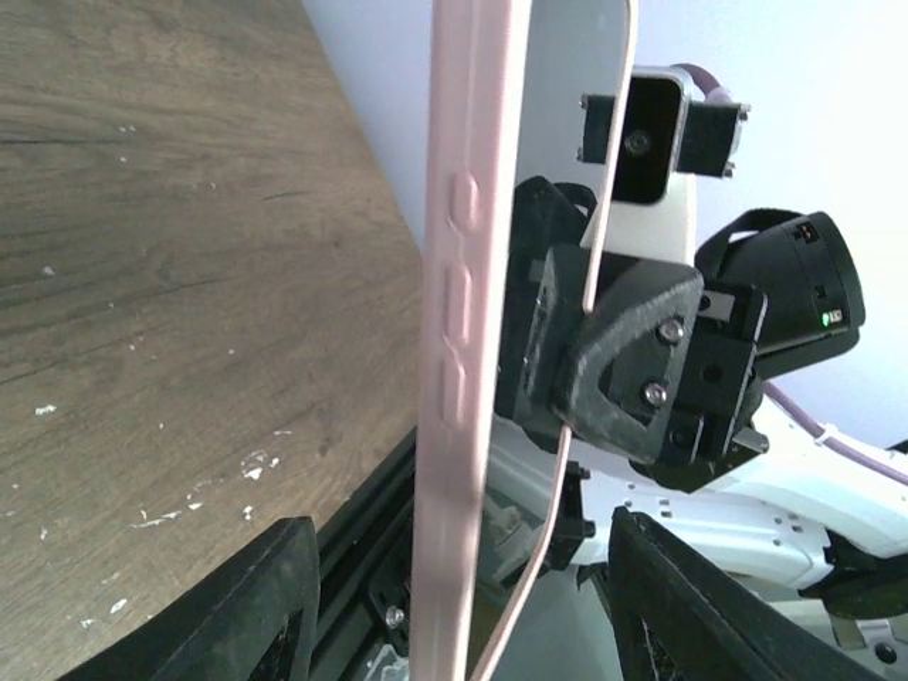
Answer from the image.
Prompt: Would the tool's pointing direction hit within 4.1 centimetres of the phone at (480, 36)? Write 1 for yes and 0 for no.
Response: 0

